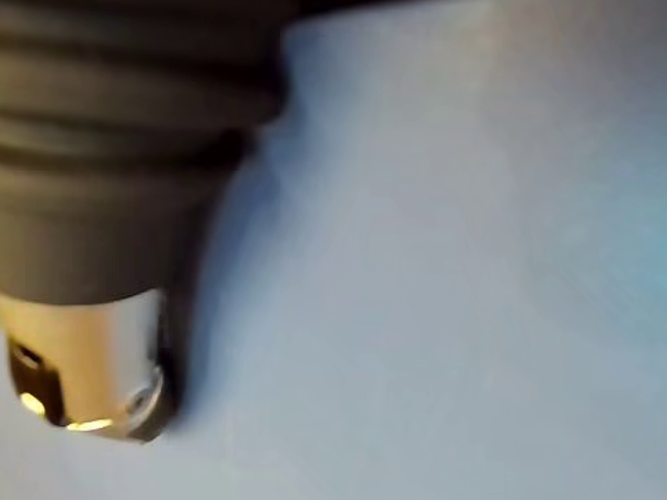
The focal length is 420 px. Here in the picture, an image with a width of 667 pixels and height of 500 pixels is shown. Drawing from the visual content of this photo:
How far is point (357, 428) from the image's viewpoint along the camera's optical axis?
0.133m

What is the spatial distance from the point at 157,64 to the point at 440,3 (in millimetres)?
63

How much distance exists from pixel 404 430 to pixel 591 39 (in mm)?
109

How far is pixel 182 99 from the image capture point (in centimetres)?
8.9

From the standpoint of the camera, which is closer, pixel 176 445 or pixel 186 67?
pixel 186 67

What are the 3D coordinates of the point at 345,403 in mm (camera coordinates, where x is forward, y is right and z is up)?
(132, 4, -49)

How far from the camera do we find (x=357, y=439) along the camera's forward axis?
134 millimetres

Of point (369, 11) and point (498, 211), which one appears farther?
point (498, 211)

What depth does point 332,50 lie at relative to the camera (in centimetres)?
9.3

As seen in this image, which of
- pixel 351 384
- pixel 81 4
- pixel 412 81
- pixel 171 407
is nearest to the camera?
pixel 81 4

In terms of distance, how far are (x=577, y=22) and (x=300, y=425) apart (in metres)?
0.140

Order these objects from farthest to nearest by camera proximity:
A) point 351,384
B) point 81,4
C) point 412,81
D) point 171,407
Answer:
point 171,407 > point 351,384 > point 412,81 > point 81,4

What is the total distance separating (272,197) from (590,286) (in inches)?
3.45

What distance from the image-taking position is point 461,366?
108 millimetres

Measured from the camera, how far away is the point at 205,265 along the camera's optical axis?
147 millimetres

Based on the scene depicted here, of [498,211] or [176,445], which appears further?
[176,445]

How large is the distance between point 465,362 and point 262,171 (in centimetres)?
7.9

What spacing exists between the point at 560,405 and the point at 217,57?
0.105 metres

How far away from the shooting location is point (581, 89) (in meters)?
0.086

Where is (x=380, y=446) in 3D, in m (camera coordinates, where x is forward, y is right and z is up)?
(0.128, 0.015, -0.061)

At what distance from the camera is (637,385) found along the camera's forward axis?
9.0 cm

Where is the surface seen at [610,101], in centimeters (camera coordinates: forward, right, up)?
(8.4, 5.8, 3.1)

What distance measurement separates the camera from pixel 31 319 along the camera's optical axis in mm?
90
